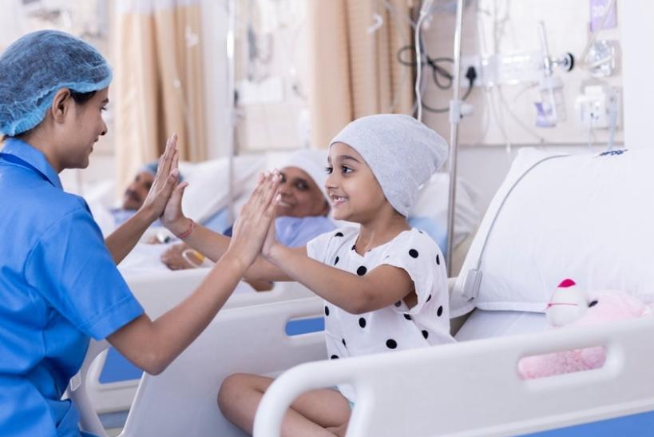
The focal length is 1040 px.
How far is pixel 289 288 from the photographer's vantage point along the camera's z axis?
2.60 meters

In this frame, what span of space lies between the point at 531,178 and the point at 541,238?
0.62 ft

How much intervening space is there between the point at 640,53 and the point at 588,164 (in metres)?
0.51

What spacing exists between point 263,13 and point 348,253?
2781 millimetres

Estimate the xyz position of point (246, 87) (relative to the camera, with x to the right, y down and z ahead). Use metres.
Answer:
(-0.36, -0.59, 4.67)

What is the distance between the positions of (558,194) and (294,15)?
8.34ft

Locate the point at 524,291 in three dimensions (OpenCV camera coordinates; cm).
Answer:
(38, 14, 205)

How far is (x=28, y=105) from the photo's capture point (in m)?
1.56

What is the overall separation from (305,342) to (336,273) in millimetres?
522

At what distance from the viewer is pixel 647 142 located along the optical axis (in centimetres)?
246

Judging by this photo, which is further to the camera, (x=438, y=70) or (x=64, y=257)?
(x=438, y=70)

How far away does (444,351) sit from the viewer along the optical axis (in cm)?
142

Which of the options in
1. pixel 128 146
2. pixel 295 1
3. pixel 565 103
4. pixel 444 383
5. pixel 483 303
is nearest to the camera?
pixel 444 383

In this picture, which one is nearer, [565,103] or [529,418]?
[529,418]

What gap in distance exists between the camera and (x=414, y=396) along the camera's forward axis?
1.40 meters

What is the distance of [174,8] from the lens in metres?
5.06

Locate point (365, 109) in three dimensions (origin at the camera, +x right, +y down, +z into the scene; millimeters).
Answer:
(134, -380, 3662)

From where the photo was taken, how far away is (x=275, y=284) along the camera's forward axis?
8.61 feet

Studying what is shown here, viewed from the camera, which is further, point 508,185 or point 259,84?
point 259,84

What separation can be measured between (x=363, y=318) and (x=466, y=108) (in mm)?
1313

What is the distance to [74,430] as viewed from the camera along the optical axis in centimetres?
160

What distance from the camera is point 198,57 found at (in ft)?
16.7

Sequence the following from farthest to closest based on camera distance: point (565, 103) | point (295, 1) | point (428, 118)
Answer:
1. point (295, 1)
2. point (428, 118)
3. point (565, 103)
